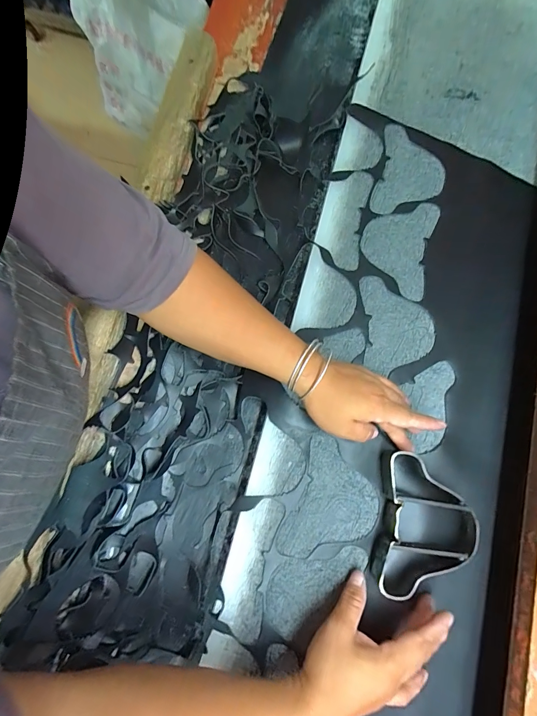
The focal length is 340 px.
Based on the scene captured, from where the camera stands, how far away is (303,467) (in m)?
0.388

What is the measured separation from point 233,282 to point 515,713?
0.472m

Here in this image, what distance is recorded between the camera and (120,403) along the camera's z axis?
40.5 cm

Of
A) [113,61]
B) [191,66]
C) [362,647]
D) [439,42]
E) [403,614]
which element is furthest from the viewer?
[113,61]

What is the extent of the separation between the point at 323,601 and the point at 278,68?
0.724m

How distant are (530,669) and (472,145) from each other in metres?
0.588

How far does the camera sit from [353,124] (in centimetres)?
47.5

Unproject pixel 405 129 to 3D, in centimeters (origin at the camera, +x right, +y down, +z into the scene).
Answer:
(18.7, -31.1, 47.7)

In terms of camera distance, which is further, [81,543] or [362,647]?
[81,543]

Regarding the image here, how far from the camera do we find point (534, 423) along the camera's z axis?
0.356m

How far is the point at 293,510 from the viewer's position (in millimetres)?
377

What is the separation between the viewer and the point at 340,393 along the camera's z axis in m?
0.345

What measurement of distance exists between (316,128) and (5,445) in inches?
20.16

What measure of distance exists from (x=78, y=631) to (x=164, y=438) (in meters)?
0.213

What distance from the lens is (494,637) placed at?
0.454 metres

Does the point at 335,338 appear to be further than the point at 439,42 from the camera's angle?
No

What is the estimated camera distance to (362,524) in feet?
1.244

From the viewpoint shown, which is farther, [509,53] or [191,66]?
[509,53]

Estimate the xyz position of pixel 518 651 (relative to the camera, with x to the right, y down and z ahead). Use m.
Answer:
(0.227, 0.269, 0.309)

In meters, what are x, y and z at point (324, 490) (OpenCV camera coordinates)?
(0.062, 0.151, 0.384)

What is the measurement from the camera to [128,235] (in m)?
0.290

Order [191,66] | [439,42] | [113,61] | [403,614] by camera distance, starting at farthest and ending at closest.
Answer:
[113,61]
[439,42]
[191,66]
[403,614]

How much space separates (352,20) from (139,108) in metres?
1.019
